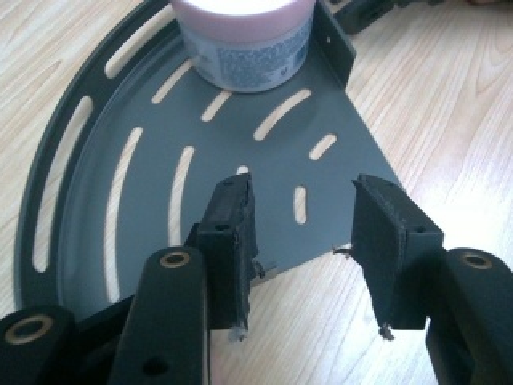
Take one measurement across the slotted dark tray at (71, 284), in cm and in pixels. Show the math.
Real span ≈ 20.6 cm
Edge pixels: (29, 179), (351, 104)
Span in pixels = √((351 − 29)² + (179 − 104)²) = 331 px
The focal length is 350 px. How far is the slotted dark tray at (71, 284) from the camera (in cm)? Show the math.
Distance from the camera = focal length × real span ÷ span in pixels = 350 × 20.6 ÷ 331 = 21.8 cm
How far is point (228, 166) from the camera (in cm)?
23.1
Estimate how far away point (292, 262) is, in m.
0.210
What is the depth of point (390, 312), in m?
0.080
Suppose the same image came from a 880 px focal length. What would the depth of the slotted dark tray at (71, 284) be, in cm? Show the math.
Distance from the camera = focal length × real span ÷ span in pixels = 880 × 20.6 ÷ 331 = 54.8 cm
